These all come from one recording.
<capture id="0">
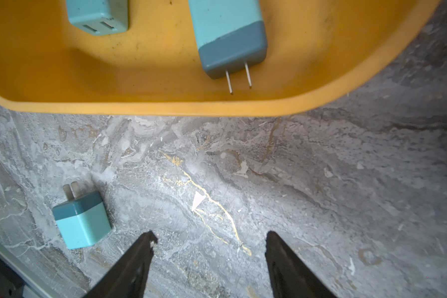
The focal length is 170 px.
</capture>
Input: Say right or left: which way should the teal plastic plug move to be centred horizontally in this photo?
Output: right
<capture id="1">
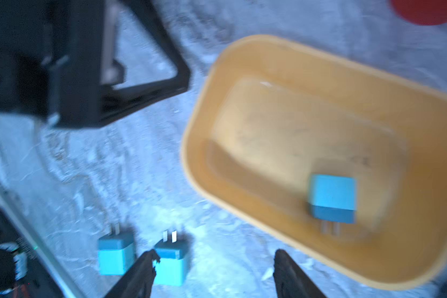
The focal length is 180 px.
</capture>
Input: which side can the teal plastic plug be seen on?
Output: left
